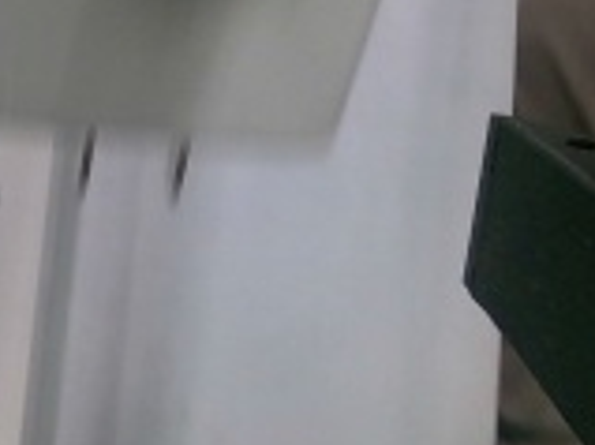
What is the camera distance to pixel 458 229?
254 mm

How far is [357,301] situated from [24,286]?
98 mm

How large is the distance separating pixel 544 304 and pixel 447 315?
149 millimetres

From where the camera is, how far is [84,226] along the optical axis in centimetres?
23.2

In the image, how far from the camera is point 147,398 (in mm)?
234

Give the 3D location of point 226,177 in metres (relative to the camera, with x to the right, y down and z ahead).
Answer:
(-0.022, -0.013, 0.241)

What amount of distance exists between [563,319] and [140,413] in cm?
15.8

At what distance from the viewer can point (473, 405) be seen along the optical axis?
0.830 ft

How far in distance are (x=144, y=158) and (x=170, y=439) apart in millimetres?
81

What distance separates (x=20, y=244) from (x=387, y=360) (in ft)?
0.37

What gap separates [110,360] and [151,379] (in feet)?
0.04

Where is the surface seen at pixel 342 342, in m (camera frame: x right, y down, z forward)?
(0.011, 0.034, 0.246)

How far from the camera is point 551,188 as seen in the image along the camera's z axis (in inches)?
4.02

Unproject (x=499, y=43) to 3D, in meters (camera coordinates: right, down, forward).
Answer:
(0.059, -0.055, 0.259)

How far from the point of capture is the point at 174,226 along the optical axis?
0.24 meters

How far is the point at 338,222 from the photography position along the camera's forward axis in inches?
9.73

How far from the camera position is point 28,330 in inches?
7.89

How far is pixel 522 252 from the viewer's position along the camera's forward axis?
112mm
